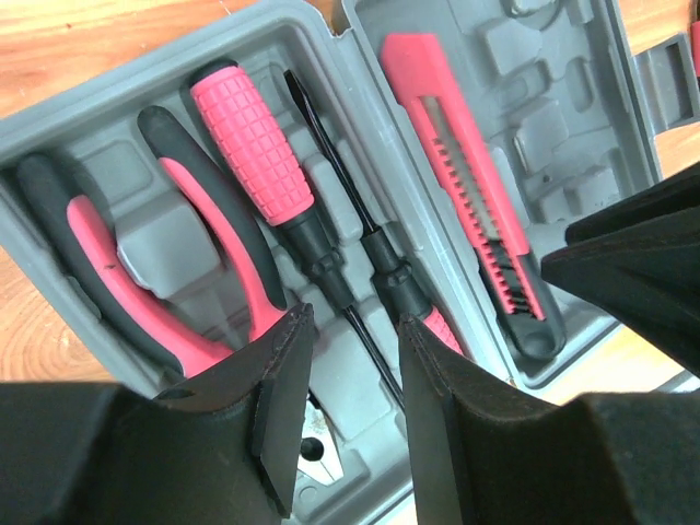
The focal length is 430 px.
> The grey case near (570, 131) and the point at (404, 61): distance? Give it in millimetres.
Close to 95 millimetres.
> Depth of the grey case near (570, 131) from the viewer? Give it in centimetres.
The depth is 20.5 centimetres.
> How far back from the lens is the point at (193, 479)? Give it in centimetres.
Close to 5.1 centimetres.
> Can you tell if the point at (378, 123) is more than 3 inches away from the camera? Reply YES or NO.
YES
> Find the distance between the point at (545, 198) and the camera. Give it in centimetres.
I'd say 20.0 centimetres.
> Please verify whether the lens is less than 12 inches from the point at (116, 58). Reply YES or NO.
YES
